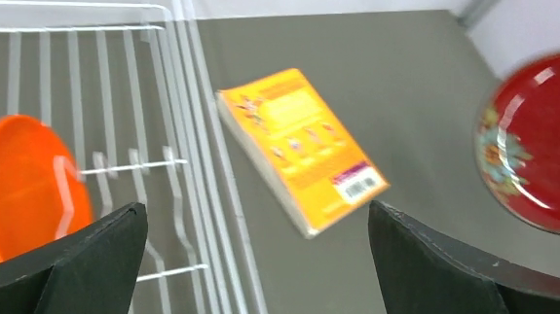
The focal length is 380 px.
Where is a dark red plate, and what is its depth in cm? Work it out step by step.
Location: (517, 132)
Edge pixels: (517, 71), (517, 215)
Span in the image = 215 − 71 = 144 px
Actual span ≈ 12.4 cm
Depth = focal length × actual span / span in the image = 380 × 12.4 / 144 = 32.7 cm
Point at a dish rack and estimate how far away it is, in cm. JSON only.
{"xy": [39, 45], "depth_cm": 44.2}
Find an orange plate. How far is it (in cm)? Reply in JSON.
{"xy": [18, 200], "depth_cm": 25.2}
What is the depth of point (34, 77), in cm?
42.2
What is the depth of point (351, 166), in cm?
45.6
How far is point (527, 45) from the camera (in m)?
0.634
